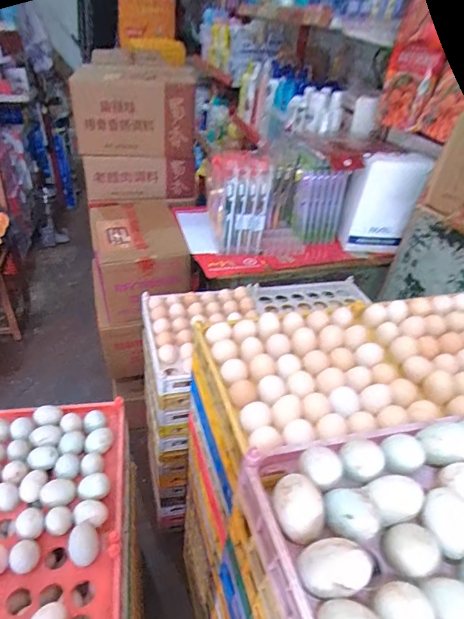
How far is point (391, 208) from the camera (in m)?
1.046
